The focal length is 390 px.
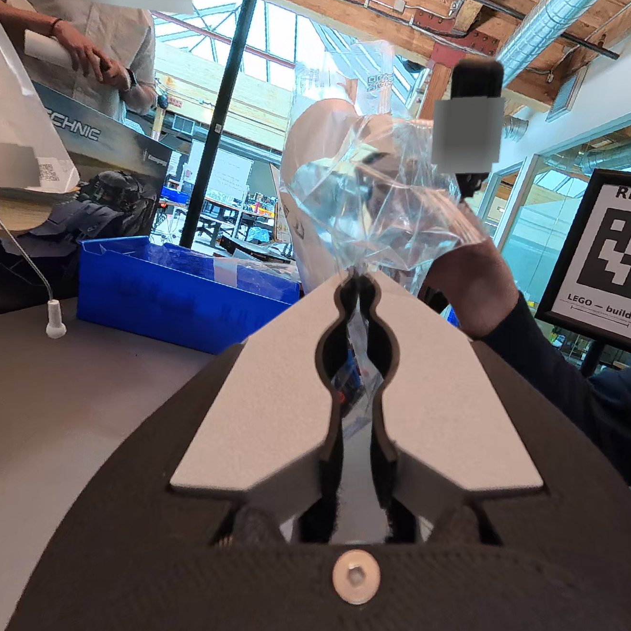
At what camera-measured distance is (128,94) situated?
4.418ft

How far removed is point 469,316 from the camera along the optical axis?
1.188ft

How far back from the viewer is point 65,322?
52.5 centimetres

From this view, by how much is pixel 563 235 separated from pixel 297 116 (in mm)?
3580

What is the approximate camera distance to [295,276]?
732 mm

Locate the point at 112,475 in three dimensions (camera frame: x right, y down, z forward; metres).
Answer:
(-0.033, 0.027, 0.071)

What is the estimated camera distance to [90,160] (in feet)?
1.794

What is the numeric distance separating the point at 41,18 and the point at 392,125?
1227mm

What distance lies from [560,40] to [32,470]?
492.4 centimetres

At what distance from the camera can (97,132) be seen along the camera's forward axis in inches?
21.25

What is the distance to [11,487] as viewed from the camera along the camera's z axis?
0.269 m

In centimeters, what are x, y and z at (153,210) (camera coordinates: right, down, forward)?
(-28.8, -19.8, 75.0)

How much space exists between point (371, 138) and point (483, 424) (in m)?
0.113

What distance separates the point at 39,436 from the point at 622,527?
367 millimetres

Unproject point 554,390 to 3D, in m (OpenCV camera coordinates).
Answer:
(0.254, 0.077, 0.378)

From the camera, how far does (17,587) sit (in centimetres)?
21.2

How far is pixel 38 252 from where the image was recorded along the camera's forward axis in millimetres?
522
